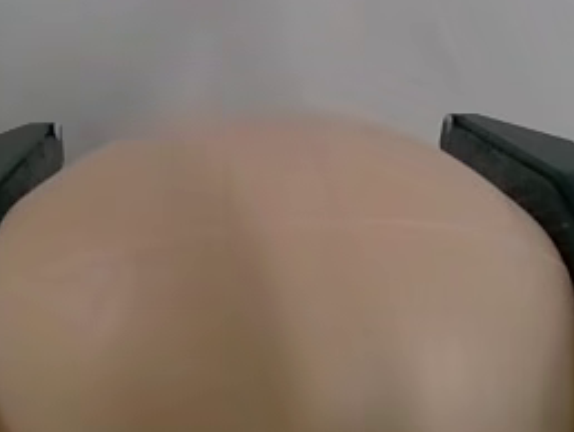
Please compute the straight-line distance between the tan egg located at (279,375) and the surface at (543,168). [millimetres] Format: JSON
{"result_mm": 34}
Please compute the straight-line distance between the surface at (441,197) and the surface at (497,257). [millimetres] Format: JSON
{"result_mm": 6}
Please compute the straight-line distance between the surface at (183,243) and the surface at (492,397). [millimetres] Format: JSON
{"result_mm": 24}
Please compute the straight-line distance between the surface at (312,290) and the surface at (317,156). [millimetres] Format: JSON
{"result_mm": 14}
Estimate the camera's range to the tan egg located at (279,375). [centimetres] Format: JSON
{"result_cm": 6.0}
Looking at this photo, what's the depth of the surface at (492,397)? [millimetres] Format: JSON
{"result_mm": 64}
